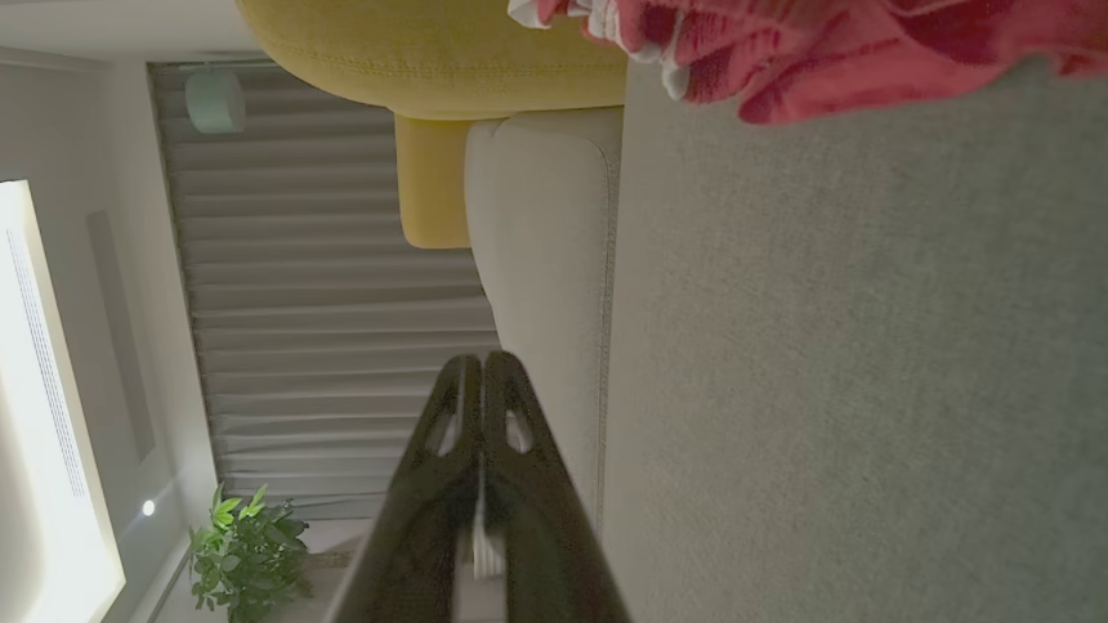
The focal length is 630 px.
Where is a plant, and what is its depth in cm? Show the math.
Position in the image: (249, 550)
Endpoints: (197, 598), (292, 518)
Span in the image = sqrt((292 - 197)**2 + (598 - 518)**2) = 124 px
Actual span ~ 69.0 cm
Distance = focal length * actual span / span in the image = 630 * 69.0 / 124 = 350.6 cm
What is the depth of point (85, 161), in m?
3.434
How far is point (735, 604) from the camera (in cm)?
24.3
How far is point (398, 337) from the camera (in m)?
4.166
